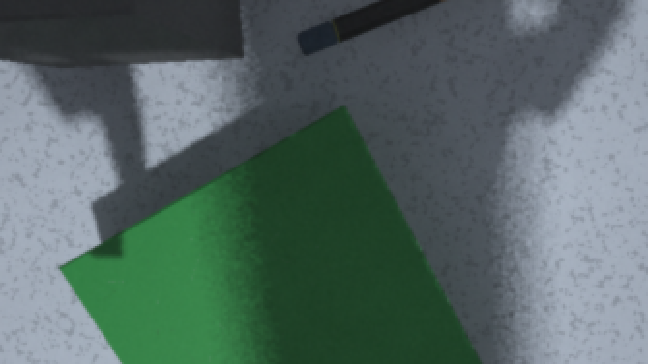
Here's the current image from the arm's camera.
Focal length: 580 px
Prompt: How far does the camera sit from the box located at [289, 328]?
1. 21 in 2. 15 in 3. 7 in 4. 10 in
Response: 3

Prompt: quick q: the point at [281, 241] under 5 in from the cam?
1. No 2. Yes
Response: 1

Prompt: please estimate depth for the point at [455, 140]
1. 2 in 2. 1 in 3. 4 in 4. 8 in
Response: 4

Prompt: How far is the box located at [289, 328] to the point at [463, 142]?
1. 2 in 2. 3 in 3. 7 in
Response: 2

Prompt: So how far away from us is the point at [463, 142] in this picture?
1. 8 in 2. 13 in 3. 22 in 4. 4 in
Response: 1

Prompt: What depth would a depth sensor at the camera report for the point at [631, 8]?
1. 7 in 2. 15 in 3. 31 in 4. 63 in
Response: 1

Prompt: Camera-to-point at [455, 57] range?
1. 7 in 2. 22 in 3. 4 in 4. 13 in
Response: 1

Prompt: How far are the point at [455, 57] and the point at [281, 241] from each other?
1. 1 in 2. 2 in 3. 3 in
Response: 3

